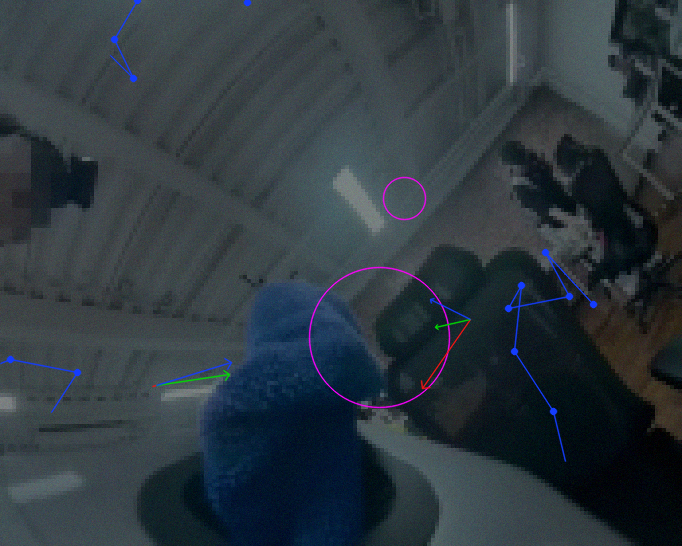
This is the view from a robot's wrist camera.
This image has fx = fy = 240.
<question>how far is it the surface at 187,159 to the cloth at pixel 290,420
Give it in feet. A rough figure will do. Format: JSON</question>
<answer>{"value_ft": 6}</answer>
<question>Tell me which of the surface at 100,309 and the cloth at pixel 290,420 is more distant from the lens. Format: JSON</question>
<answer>{"value": "surface at 100,309"}</answer>
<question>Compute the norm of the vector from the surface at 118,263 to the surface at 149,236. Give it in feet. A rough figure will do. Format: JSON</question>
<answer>{"value_ft": 1}</answer>
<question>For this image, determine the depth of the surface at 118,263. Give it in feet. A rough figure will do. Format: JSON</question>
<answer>{"value_ft": 4}</answer>
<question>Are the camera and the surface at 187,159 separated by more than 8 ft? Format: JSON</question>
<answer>{"value": false}</answer>
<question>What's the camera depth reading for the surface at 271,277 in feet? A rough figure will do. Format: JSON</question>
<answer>{"value_ft": 8}</answer>
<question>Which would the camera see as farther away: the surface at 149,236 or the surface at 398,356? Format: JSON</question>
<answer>{"value": "surface at 149,236"}</answer>
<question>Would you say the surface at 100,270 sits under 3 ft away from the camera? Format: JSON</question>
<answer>{"value": false}</answer>
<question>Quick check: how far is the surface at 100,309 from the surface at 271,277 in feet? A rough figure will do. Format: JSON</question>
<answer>{"value_ft": 6}</answer>
